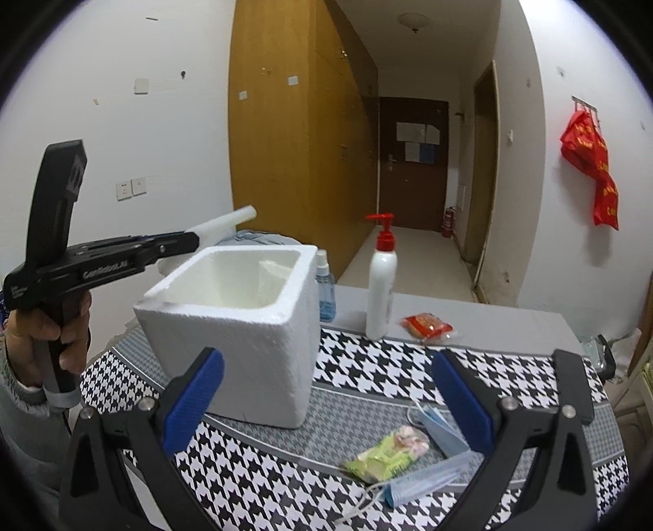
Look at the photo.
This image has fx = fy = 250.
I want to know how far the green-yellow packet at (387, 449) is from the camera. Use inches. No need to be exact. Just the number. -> 8
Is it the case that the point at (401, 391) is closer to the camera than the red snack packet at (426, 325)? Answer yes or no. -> yes
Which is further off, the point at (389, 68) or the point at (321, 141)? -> point at (389, 68)
